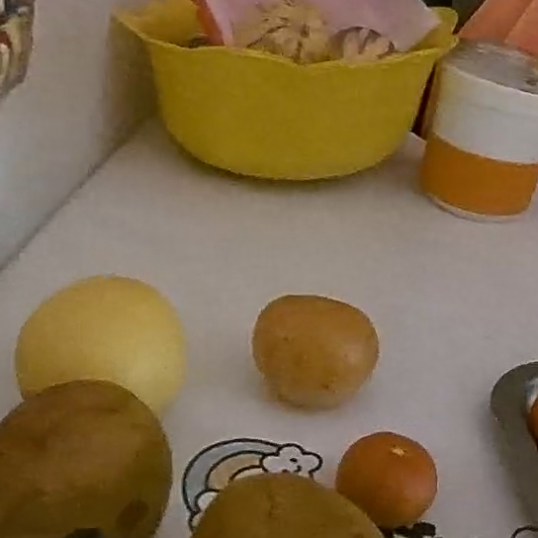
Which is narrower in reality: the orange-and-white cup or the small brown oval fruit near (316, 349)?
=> small brown oval fruit
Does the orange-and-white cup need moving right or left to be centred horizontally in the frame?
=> left
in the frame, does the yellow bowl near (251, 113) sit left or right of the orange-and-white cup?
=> left
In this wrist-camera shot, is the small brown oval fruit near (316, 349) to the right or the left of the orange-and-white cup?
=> left
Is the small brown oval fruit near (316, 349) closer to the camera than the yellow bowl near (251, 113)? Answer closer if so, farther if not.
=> closer
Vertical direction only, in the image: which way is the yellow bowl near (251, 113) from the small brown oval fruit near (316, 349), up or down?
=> up
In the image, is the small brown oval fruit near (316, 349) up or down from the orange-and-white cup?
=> down
